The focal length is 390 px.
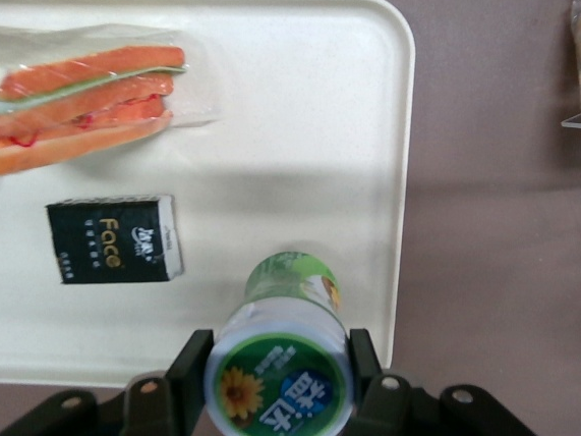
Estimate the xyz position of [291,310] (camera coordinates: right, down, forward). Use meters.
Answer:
(0.001, 0.033, 0.139)

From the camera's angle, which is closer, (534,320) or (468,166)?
(468,166)

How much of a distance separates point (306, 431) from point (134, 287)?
0.628 ft

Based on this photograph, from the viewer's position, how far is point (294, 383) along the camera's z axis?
0.13m

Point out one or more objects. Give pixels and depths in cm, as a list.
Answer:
- green gum (281, 363): 13.3 cm
- cream tray (314, 107): 24.5 cm

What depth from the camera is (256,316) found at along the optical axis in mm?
137

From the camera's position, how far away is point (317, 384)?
0.438 ft

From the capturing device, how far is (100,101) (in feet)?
0.65

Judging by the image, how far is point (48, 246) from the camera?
0.28 m

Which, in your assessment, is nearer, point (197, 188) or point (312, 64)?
point (312, 64)

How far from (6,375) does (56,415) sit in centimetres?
28.3

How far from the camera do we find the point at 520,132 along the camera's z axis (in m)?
0.24

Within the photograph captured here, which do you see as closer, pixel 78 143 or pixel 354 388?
pixel 354 388

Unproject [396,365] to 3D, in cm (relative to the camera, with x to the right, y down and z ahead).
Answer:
(7.9, 10.9, 28.8)

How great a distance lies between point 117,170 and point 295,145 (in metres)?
0.12

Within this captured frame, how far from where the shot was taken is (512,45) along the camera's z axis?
0.23m

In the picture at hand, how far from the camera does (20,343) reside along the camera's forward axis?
308 millimetres

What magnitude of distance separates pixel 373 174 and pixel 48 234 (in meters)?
0.23
